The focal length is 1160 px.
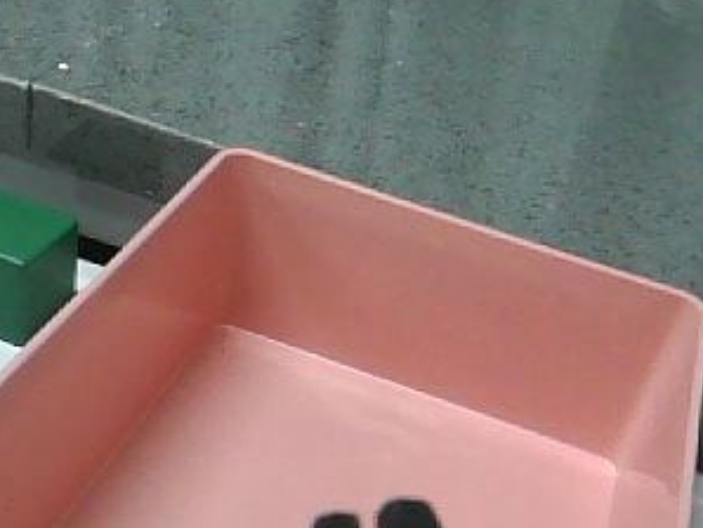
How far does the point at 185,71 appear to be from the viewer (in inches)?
24.95

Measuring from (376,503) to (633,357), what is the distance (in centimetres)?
13.8

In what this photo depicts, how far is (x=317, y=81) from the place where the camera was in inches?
26.03

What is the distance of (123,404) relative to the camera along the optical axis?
1.644 feet

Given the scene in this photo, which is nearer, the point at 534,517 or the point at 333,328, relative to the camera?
the point at 534,517

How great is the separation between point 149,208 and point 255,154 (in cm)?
8.2

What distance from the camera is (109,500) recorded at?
0.483 meters

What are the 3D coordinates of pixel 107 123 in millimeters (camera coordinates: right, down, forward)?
(-122, -70, 583)

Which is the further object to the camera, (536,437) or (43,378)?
(536,437)

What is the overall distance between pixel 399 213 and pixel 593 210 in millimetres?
117

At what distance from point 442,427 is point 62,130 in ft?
0.797

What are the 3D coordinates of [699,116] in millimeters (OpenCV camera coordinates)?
(220, -93, 735)

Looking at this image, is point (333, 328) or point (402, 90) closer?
point (333, 328)

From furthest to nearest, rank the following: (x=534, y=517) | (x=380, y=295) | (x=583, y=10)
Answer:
(x=583, y=10), (x=380, y=295), (x=534, y=517)

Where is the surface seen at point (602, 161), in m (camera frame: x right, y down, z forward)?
(0.141, -0.057, 0.650)

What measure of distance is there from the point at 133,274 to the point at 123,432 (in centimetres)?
7.9

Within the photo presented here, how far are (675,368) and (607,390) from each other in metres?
0.047

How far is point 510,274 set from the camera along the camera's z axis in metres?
0.538

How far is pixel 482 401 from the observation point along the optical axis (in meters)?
0.578

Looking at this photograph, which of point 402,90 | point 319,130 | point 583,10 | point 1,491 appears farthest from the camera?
point 583,10

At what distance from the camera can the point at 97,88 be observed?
1.956ft

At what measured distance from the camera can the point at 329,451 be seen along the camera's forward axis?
536 millimetres

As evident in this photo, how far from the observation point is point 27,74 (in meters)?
0.593
